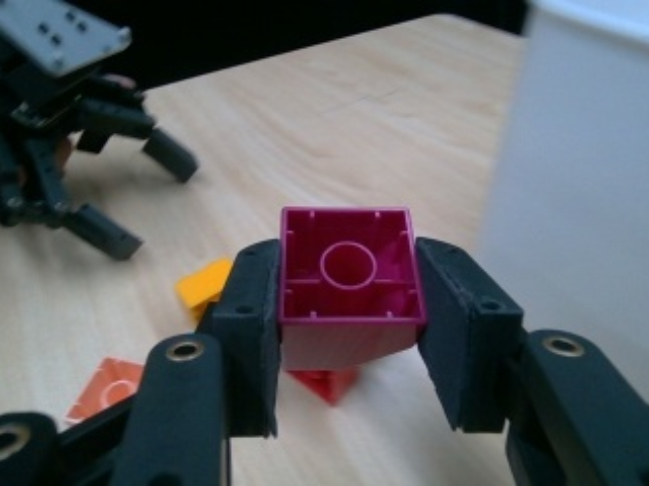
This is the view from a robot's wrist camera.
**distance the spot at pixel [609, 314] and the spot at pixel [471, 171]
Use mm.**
187 millimeters

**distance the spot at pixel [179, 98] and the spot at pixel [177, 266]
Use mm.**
242 millimeters

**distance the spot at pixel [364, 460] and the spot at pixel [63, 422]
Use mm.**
136 millimeters

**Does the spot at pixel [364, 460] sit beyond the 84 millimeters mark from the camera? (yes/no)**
Yes

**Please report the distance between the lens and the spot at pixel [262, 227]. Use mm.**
292 millimeters

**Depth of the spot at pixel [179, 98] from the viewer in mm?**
439 millimeters

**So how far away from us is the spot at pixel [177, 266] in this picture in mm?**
267 millimeters

